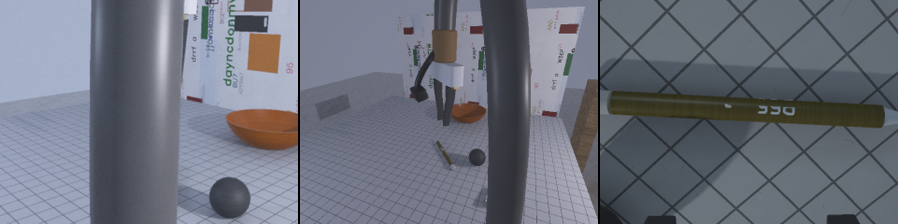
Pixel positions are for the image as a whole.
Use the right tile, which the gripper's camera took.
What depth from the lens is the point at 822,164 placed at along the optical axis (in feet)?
0.624

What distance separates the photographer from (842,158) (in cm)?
18.9

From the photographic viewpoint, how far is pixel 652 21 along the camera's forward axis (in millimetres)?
169

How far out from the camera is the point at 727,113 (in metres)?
0.171

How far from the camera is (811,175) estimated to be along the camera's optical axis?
7.55 inches

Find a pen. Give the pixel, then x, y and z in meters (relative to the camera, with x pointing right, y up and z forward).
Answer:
(736, 109), at (-0.005, 0.001, 0.171)
